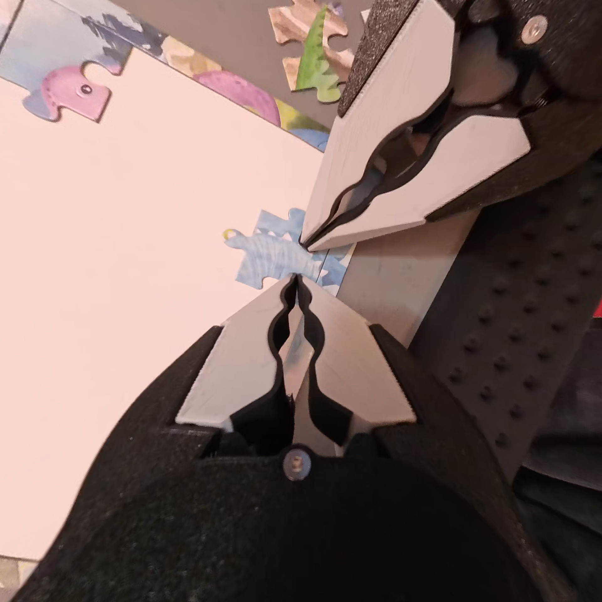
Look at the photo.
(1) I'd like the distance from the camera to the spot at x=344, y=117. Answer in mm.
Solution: 104 mm from the camera.
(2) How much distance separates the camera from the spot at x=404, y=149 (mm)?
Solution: 168 mm or so.
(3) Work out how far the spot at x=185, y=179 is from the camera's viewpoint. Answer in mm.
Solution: Its depth is about 141 mm.
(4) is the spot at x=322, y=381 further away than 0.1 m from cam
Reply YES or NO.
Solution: NO.
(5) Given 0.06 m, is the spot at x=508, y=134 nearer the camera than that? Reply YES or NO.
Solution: NO.
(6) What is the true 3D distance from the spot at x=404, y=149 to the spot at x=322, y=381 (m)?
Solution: That's roughly 0.168 m.
